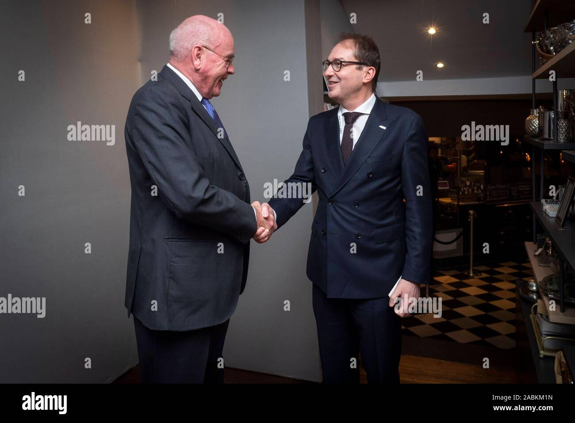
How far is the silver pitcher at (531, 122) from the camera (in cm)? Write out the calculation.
Edge pixels: (532, 108), (532, 136)
Physical size ~ 18.1 cm
Apparent size = 136 - 108 = 28 px
Focal length ~ 500 px
Depth = focal length * physical size / apparent size = 500 * 18.1 / 28 = 323.2 cm
